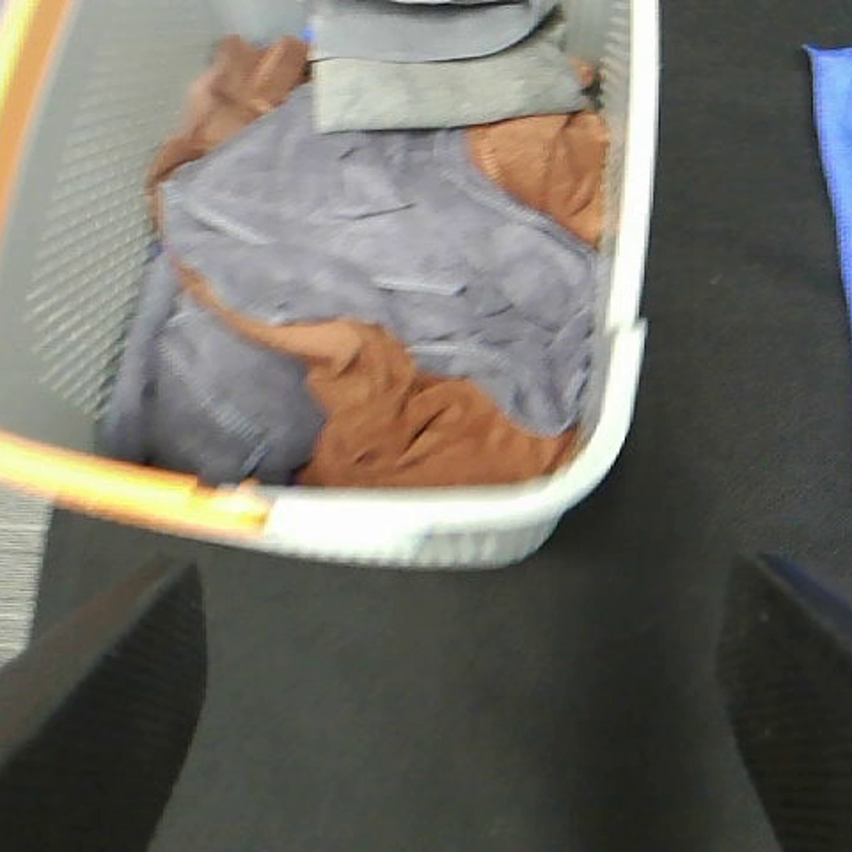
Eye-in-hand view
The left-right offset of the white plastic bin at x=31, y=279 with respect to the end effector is 18.2 cm left.
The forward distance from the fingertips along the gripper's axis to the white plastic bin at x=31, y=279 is 27.3 cm.
